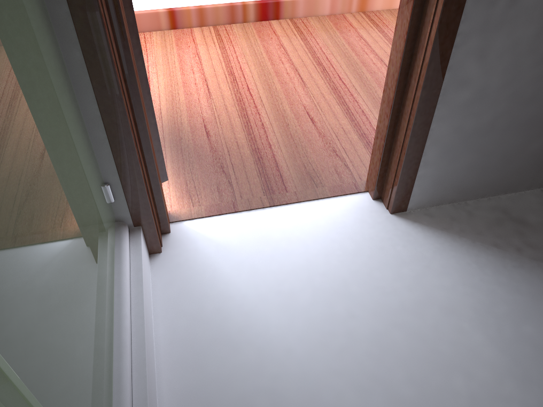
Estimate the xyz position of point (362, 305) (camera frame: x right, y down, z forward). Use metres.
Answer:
(0.25, 0.28, 1.32)

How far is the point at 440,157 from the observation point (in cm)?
144

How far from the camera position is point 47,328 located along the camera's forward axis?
0.64 metres

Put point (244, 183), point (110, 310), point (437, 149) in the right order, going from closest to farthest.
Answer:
point (110, 310)
point (437, 149)
point (244, 183)

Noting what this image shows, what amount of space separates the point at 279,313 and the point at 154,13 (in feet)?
6.14

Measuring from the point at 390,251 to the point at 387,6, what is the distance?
6.06ft

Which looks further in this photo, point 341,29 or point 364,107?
point 341,29

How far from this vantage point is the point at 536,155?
1537 mm

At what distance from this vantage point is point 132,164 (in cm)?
121

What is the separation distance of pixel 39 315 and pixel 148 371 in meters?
0.52

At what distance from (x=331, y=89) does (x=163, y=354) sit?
139 centimetres

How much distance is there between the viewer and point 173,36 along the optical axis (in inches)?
98.7

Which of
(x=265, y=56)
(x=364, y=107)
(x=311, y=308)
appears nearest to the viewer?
(x=311, y=308)

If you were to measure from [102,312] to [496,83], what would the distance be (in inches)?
45.3

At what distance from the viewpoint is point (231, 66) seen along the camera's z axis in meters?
2.28

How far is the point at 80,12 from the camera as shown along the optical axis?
36.6 inches

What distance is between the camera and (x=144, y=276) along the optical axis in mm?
1248

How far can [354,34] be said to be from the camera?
2.52 meters

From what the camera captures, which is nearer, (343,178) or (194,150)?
(343,178)

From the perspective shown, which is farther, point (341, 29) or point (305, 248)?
point (341, 29)

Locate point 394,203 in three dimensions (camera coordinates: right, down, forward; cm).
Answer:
(40, 0, 154)

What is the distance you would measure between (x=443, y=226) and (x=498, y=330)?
0.38 meters

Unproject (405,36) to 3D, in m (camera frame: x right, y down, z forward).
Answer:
(0.35, -0.43, 1.22)
